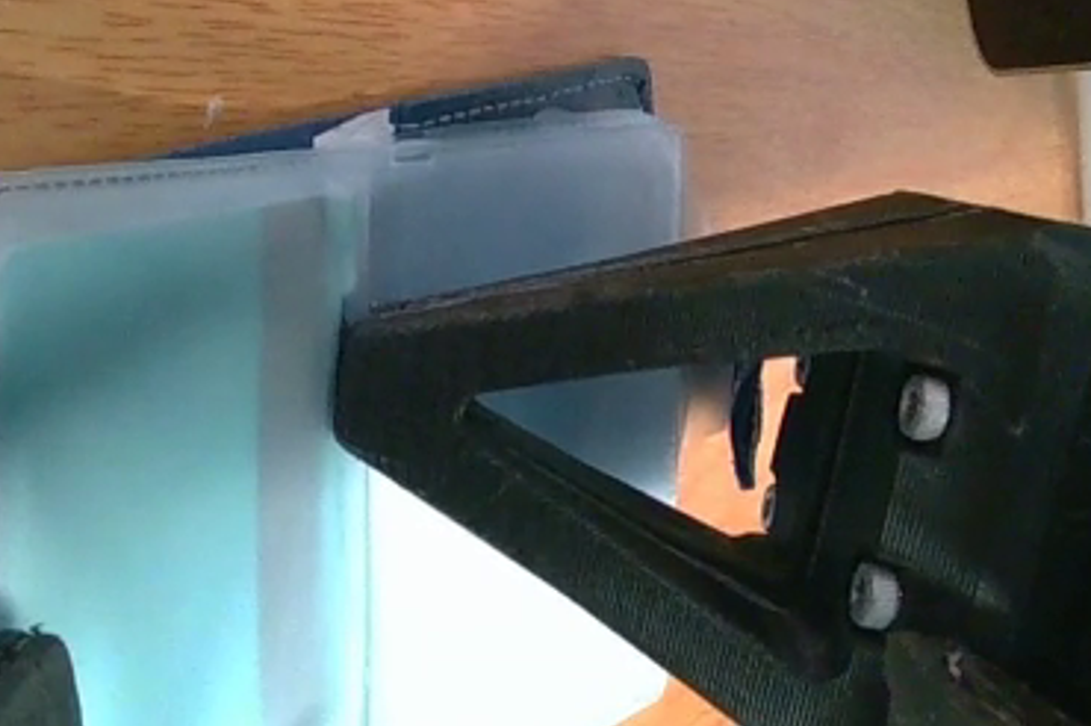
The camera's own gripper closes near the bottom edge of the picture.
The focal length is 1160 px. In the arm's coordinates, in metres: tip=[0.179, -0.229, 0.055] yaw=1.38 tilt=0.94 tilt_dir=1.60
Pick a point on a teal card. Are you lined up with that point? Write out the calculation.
Teal card: at (137, 482)
Going straight down, the gripper lands at: (180, 562)
Gap right in the picture ≈ -0.004 m
Gap up in the picture ≈ 0.011 m
Picture right, in the arm's axes = (cos(yaw), sin(yaw)) = (cos(1.38), sin(1.38)) = (0.190, 0.982)
Picture up, in the arm's axes = (-sin(yaw), cos(yaw)) = (-0.982, 0.190)
Move = gap right × picture right + gap up × picture up = -0.004 × (0.190, 0.982) + 0.011 × (-0.982, 0.190) = (-0.012, -0.002) m
New position = tip + move = (0.179, -0.229) + (-0.012, -0.002) = (0.167, -0.231) m
Distance to move = √((-0.012)² + (-0.002)²) = 0.012 m
Lined up (within 0.02 m)? 0.012 < 0.02, so yes
